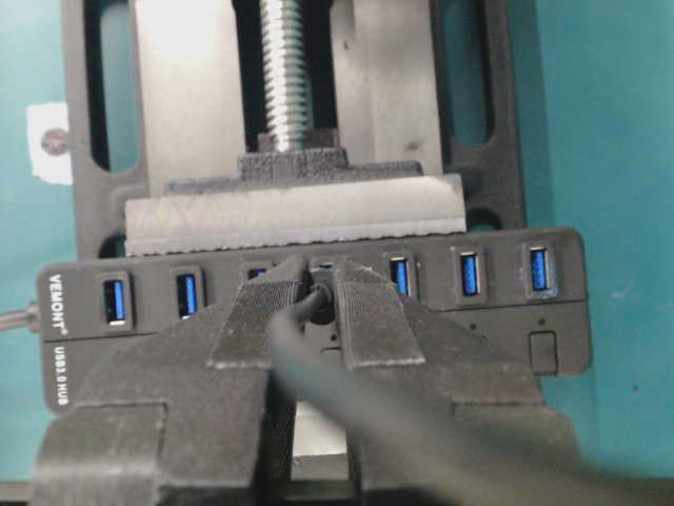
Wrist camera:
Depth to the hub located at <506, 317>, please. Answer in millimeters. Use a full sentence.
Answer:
Relative to the camera, the hub located at <506, 317> sits at a depth of 206 mm.
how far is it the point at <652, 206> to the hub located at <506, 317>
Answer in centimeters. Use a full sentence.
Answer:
The segment joining the point at <652, 206> and the hub located at <506, 317> has a length of 9.7 cm.
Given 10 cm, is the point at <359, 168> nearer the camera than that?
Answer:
No
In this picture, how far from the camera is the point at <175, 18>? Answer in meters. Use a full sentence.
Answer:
Looking through the camera, the point at <175, 18> is about 0.230 m away.
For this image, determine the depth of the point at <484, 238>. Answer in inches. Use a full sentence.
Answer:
Seen from the camera, the point at <484, 238> lies at a depth of 8.1 in.
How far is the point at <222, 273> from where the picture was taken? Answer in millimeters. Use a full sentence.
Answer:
From the lens, the point at <222, 273> is about 204 mm away.
